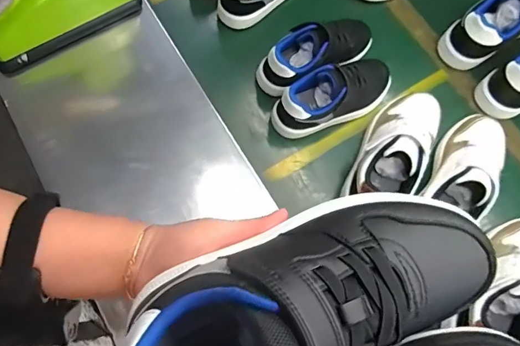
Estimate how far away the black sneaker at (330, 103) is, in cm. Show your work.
Edge pixels: (270, 117), (390, 76)
True size parallel to the image plane ≈ 18.6 cm
Apparent size = √((390 - 270)² + (117 - 76)²) = 127 px
Focal length ≈ 420 px
Distance from the camera = focal length · true size / apparent size = 420 · 18.6 / 127 = 61.5 cm
